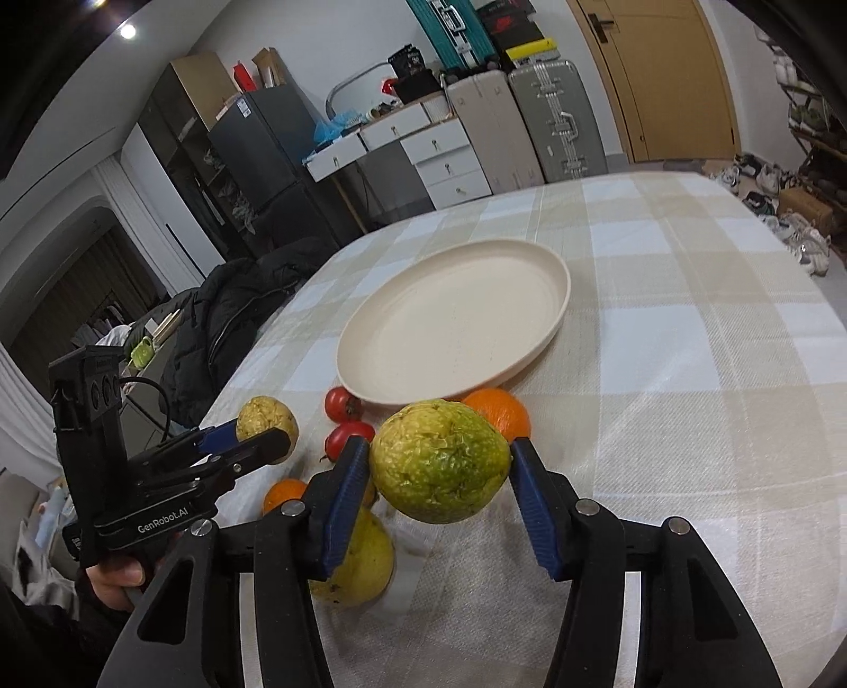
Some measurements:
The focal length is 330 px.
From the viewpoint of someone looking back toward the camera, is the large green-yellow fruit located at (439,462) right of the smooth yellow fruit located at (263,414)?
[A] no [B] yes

[A]

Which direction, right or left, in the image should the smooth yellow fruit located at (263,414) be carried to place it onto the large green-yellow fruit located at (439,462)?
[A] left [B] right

[B]

